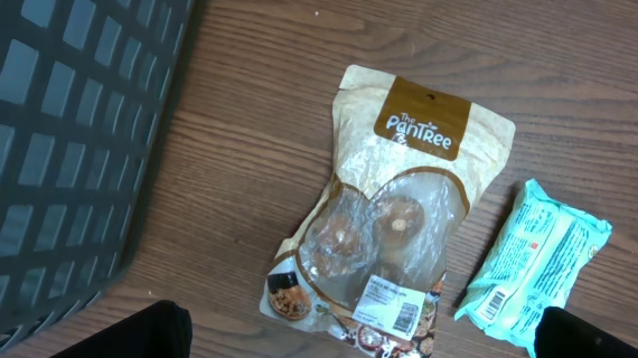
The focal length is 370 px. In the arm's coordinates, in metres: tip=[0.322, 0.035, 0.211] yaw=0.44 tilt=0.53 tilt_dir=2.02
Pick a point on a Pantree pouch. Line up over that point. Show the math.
Pantree pouch: pixel (354, 284)
Where the gripper would land: (359, 256)
Gap right in the picture ≈ -0.004 m
Gap up in the picture ≈ -0.022 m
Picture right, in the arm's axes = (cos(yaw), sin(yaw)) = (cos(0.44), sin(0.44)) = (0.905, 0.426)
Picture up, in the arm's axes = (-sin(yaw), cos(yaw)) = (-0.426, 0.905)
Move = gap right × picture right + gap up × picture up = -0.004 × (0.905, 0.426) + (-0.022) × (-0.426, 0.905) = (0.006, -0.022) m
Target = tip + move = (0.322, 0.035) + (0.006, -0.022) = (0.328, 0.013) m
Length of the move = √(0.006² + (-0.022)²) = 0.023 m
Already lined up (within 0.02 m)? 0.023 ≥ 0.02, so no
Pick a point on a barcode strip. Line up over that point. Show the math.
Barcode strip: pixel (404, 323)
Where the gripper would land: (359, 256)
Gap right in the picture ≈ 0.036 m
Gap up in the picture ≈ -0.050 m
Picture right, in the arm's axes = (cos(yaw), sin(yaw)) = (cos(0.44), sin(0.44)) = (0.905, 0.426)
Picture up, in the arm's axes = (-sin(yaw), cos(yaw)) = (-0.426, 0.905)
Move = gap right × picture right + gap up × picture up = 0.036 × (0.905, 0.426) + (-0.050) × (-0.426, 0.905) = (0.054, -0.030) m
Target = tip + move = (0.322, 0.035) + (0.054, -0.030) = (0.376, 0.005) m
Length of the move = √(0.054² + (-0.030)²) = 0.062 m
Already lined up (within 0.02 m)? 0.062 ≥ 0.02, so no
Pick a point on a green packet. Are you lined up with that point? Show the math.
Green packet: pixel (553, 236)
Where the gripper would land: (359, 256)
Gap right in the picture ≈ 0.153 m
Gap up in the picture ≈ 0.017 m
Picture right, in the arm's axes = (cos(yaw), sin(yaw)) = (cos(0.44), sin(0.44)) = (0.905, 0.426)
Picture up, in the arm's axes = (-sin(yaw), cos(yaw)) = (-0.426, 0.905)
Move = gap right × picture right + gap up × picture up = 0.153 × (0.905, 0.426) + 0.017 × (-0.426, 0.905) = (0.131, 0.081) m
Target = tip + move = (0.322, 0.035) + (0.131, 0.081) = (0.453, 0.116) m
Length of the move = √(0.131² + 0.081²) = 0.154 m
Lined up (within 0.02 m)? 0.154 ≥ 0.02, so no
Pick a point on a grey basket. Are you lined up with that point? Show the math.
Grey basket: pixel (95, 46)
Where the gripper would land: (359, 256)
Gap right in the picture ≈ -0.141 m
Gap up in the picture ≈ 0.118 m
Picture right, in the arm's axes = (cos(yaw), sin(yaw)) = (cos(0.44), sin(0.44)) = (0.905, 0.426)
Picture up, in the arm's axes = (-sin(yaw), cos(yaw)) = (-0.426, 0.905)
Move = gap right × picture right + gap up × picture up = -0.141 × (0.905, 0.426) + 0.118 × (-0.426, 0.905) = (-0.178, 0.047) m
Target = tip + move = (0.322, 0.035) + (-0.178, 0.047) = (0.144, 0.082) m
Length of the move = √((-0.178)² + 0.047²) = 0.184 m
Lined up (within 0.02 m)? 0.184 ≥ 0.02, so no
